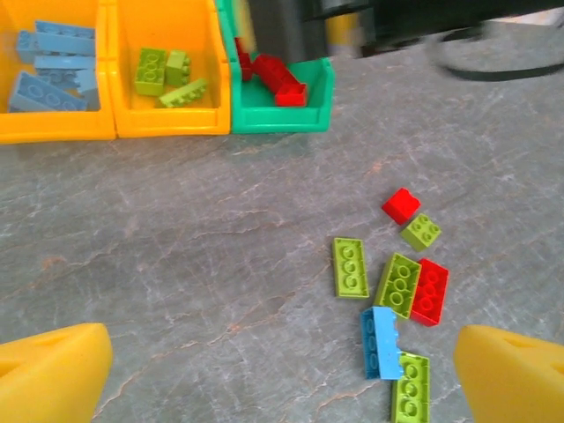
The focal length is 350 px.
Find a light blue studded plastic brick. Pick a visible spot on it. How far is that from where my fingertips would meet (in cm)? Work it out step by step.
Where the fingertips would meet: pixel (282, 340), depth ≈ 9.4 cm
Light blue studded plastic brick: pixel (26, 48), depth ≈ 39.7 cm
Forward = object depth − fingertip depth = 39.7 − 9.4 = 30.3 cm
Right of the fingertips ≈ -29.1 cm
Down from the fingertips ≈ -22.5 cm
Distance = √(forward² + right² + down²) = √(30.3² + (-29.1)² + (-22.5)²) = 47.7 cm
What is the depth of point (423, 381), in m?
0.328
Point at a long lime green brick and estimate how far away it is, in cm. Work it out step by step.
Pixel: (351, 282)
Edge pixels: (347, 239), (352, 297)
Size in pixels = √((352 − 347)² + (297 − 239)²) = 58 px
True size ≈ 6.4 cm
Distance from the camera = focal length × true size / size in pixels = 350 × 6.4 / 58 = 38.6 cm
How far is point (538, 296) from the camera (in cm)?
41.1
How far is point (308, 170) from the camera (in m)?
0.429
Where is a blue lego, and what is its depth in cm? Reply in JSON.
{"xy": [55, 37], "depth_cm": 38.1}
